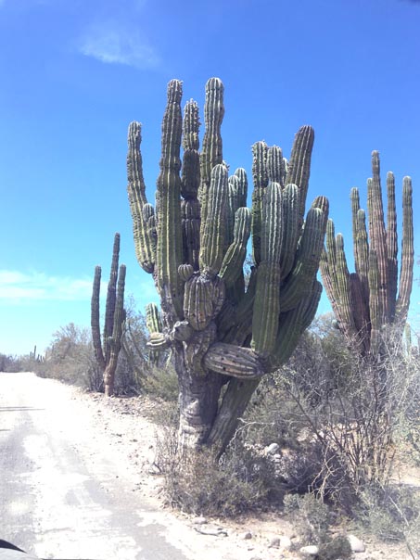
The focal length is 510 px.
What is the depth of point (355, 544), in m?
5.639
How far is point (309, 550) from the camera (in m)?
5.414
